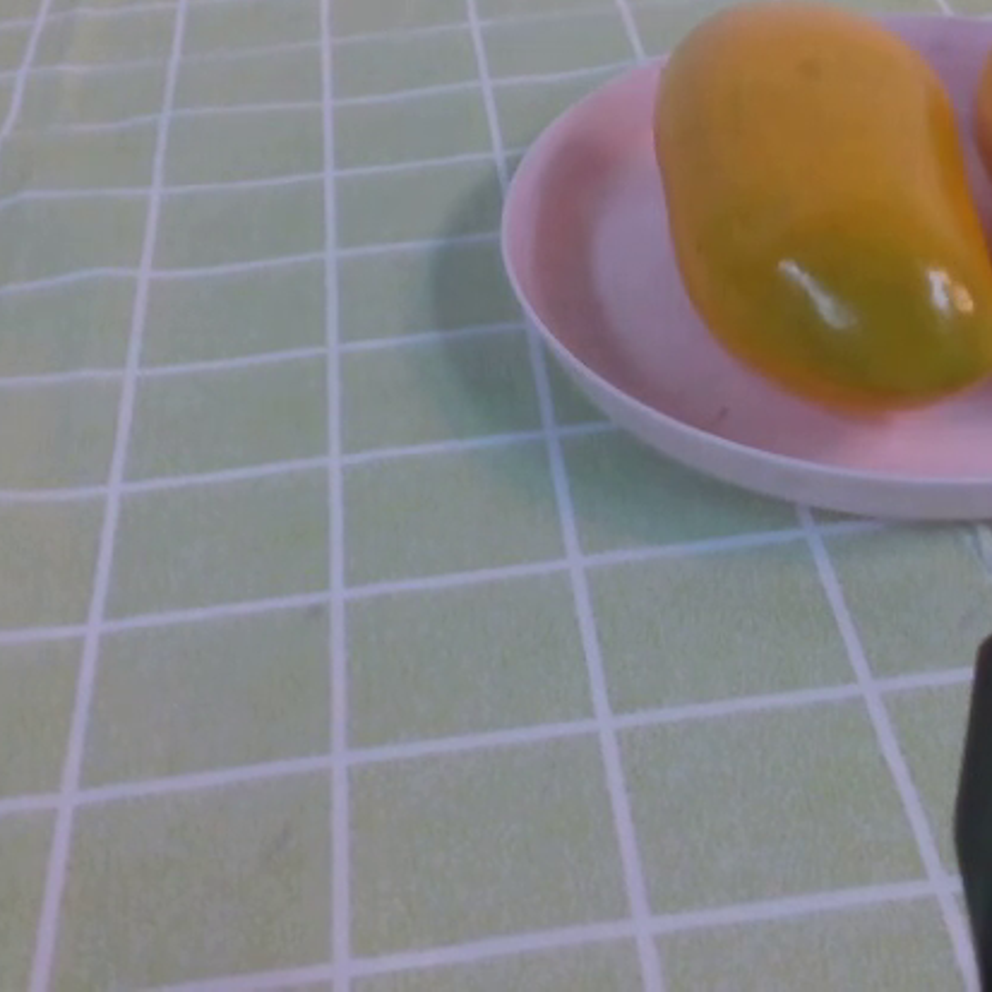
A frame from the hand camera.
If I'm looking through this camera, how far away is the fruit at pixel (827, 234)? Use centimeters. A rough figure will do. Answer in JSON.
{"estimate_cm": 28}
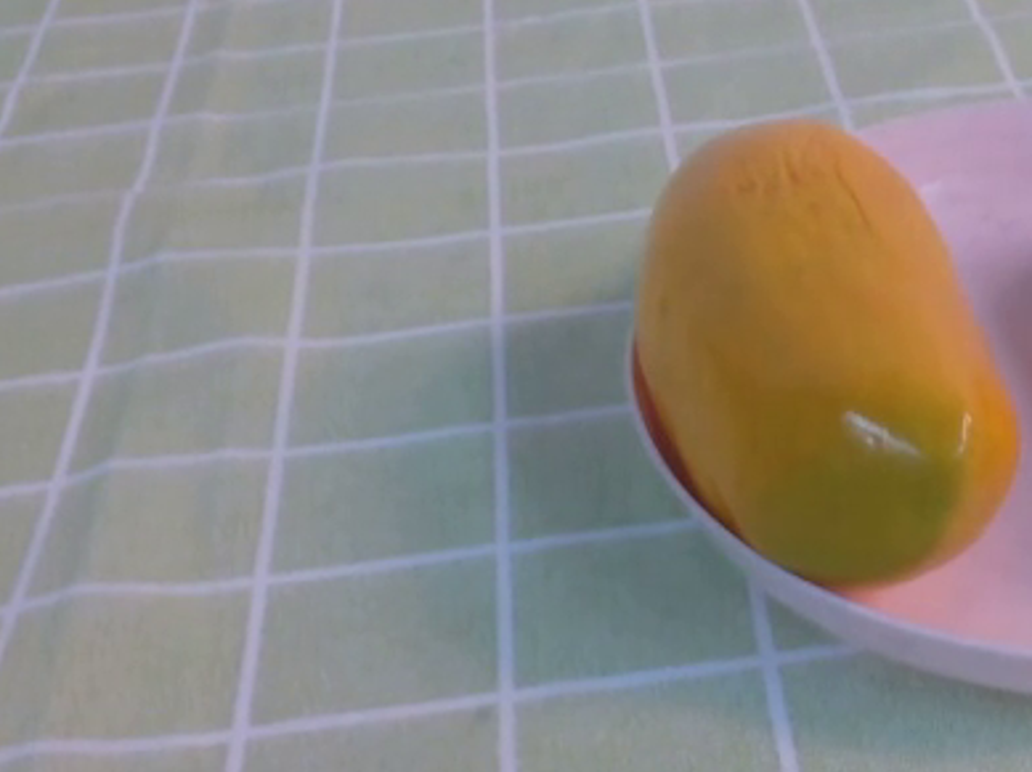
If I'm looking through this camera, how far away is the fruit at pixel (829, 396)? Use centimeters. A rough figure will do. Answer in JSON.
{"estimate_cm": 27}
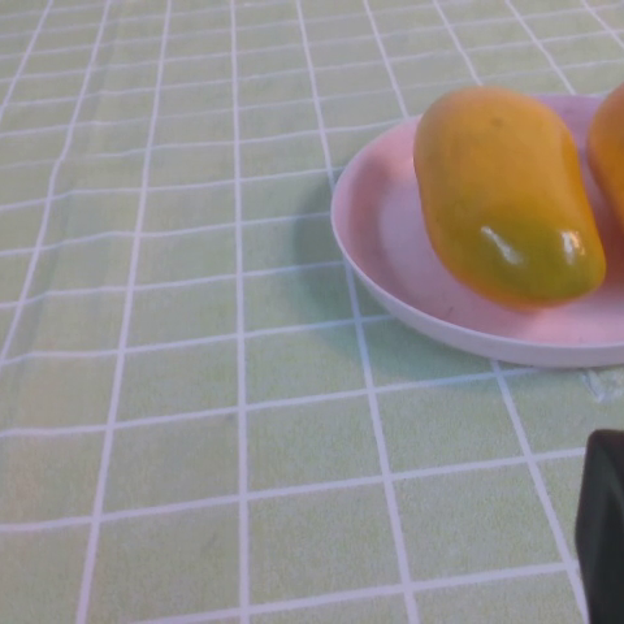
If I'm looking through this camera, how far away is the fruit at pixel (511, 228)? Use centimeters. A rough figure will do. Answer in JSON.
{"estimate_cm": 28}
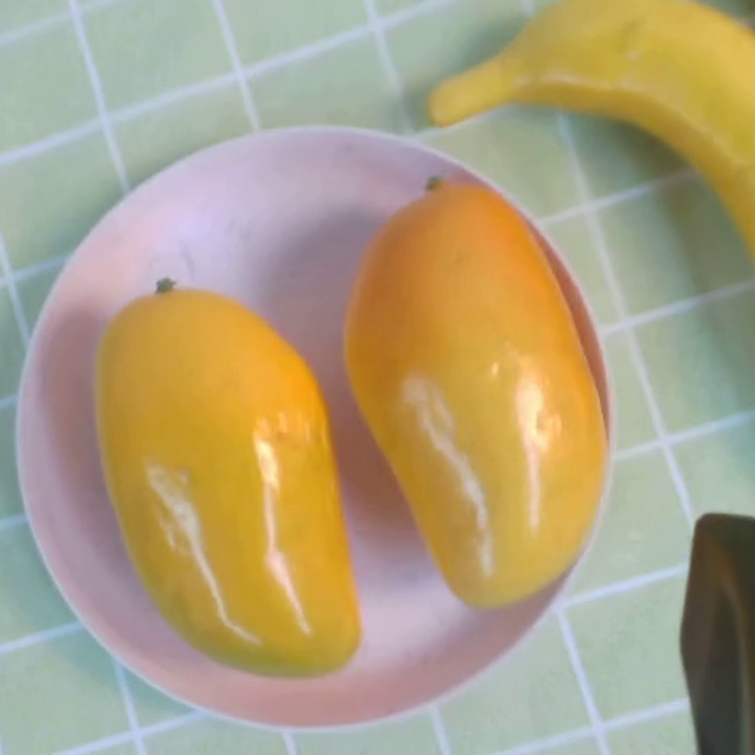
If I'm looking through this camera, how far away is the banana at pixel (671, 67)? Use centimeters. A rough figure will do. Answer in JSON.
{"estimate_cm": 27}
